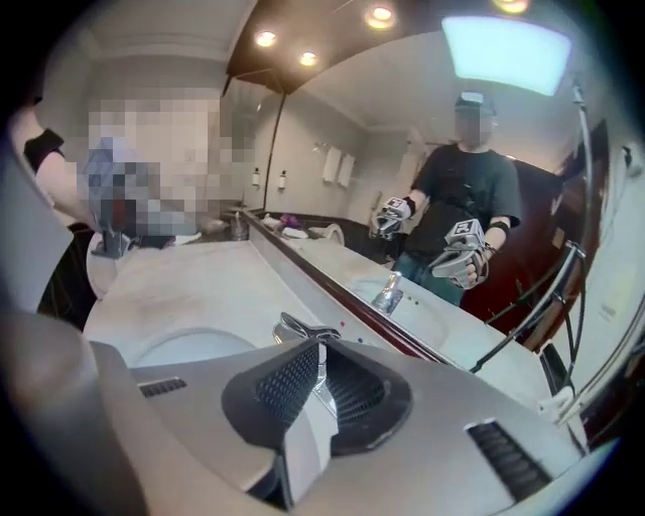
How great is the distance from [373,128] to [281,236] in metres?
1.971

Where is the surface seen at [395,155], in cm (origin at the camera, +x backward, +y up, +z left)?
(-142.9, 119.9, -81.4)

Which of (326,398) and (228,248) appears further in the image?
(228,248)

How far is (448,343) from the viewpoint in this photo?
14.97 inches

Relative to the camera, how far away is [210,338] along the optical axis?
0.897 ft

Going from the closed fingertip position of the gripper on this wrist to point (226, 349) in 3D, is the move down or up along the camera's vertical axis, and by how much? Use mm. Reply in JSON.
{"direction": "down", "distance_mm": 134}

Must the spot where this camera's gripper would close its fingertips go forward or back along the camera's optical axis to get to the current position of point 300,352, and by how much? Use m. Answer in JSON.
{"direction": "back", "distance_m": 0.022}

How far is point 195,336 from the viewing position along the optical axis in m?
0.263

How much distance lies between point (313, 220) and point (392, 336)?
1633 mm

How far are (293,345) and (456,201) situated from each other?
800 millimetres

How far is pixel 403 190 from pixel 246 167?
1735mm

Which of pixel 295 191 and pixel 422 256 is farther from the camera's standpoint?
pixel 295 191

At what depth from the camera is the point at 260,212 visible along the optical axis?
1.234 meters

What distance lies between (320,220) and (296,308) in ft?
4.949

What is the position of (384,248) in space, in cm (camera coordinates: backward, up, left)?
(-194.5, 17.1, -80.9)

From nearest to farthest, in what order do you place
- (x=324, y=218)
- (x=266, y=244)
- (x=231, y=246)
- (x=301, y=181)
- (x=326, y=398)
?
(x=326, y=398)
(x=266, y=244)
(x=231, y=246)
(x=301, y=181)
(x=324, y=218)

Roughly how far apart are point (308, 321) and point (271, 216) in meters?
1.306

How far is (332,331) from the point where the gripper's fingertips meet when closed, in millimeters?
147

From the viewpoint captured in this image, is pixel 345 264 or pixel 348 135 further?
pixel 348 135

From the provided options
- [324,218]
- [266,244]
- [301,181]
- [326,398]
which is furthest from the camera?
[324,218]

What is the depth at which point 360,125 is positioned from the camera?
1.466m

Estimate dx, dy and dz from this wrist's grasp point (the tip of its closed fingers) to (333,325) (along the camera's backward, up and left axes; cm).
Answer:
(-23.8, -9.8, -2.9)

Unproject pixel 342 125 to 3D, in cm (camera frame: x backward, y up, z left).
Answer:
(-136.1, 151.9, -20.5)

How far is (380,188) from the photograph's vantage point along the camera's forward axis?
163.5cm

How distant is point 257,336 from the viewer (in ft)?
1.003

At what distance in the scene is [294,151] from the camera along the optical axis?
124.4cm

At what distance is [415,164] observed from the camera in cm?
154.9
